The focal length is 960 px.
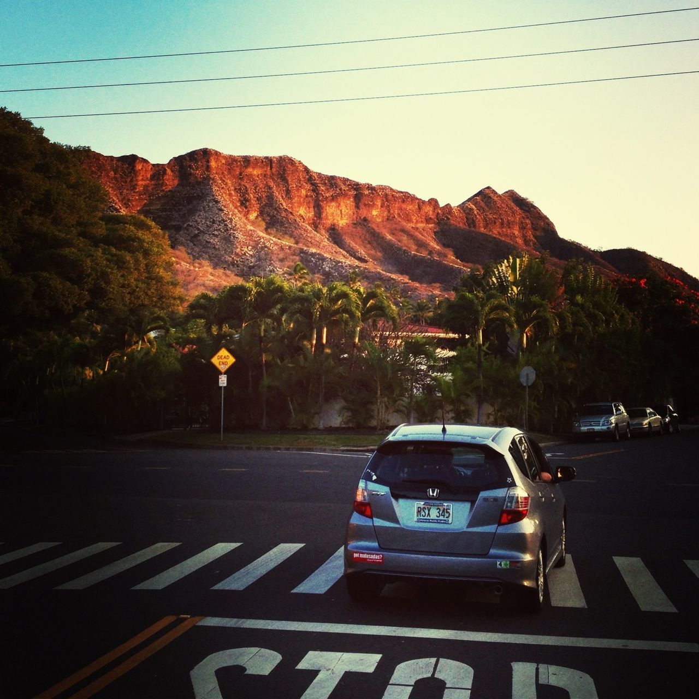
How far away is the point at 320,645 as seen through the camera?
704 cm

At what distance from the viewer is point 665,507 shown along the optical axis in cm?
1670

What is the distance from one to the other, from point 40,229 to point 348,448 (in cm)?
1487

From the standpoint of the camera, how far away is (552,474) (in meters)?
10.1

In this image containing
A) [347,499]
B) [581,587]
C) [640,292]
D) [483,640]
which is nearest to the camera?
[483,640]

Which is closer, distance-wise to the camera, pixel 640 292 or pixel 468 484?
pixel 468 484

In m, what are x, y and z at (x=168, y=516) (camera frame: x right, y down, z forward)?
(-2.76, 2.55, 14.68)

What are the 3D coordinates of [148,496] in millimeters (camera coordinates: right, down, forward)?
(-3686, 2693, 17672)

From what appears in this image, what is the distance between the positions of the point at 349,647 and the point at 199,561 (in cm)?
409

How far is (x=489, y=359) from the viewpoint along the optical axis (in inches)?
1806

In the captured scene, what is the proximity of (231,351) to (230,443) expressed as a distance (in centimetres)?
1042

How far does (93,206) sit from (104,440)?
11006 mm

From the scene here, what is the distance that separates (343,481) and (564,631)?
43.0ft

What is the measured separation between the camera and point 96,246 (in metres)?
41.9

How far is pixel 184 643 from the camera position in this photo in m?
7.08

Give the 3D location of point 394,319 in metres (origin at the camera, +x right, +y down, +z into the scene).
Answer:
(2.20, -1.47, 47.59)

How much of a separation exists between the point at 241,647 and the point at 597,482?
1567cm

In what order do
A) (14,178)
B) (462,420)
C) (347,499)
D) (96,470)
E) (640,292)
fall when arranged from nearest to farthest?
(347,499), (96,470), (14,178), (462,420), (640,292)

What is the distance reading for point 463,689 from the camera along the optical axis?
5.97m

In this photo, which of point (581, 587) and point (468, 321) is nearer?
point (581, 587)

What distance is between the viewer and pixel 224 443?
38.1 metres

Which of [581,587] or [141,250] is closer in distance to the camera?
[581,587]

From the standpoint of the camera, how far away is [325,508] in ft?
51.6
